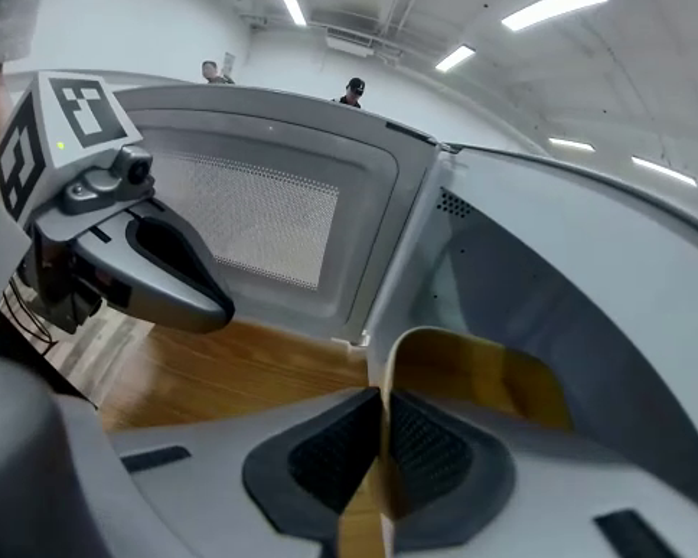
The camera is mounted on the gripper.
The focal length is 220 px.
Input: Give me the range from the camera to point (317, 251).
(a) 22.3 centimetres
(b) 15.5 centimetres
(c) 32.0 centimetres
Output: a
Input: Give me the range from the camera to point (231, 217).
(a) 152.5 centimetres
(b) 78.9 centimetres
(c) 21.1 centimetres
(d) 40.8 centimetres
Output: c
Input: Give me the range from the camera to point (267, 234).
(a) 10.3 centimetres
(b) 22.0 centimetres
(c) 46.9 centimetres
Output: b
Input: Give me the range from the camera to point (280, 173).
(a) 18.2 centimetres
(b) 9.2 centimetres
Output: a
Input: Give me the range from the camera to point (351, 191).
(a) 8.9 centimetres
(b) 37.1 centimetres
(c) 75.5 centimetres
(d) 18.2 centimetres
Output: d
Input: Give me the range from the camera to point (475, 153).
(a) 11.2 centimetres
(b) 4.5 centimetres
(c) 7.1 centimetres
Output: a
